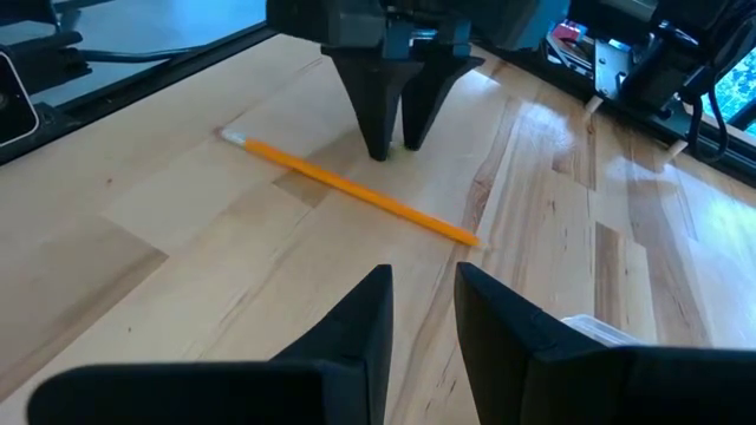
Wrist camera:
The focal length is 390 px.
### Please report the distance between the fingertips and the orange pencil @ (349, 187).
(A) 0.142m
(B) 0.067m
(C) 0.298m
A

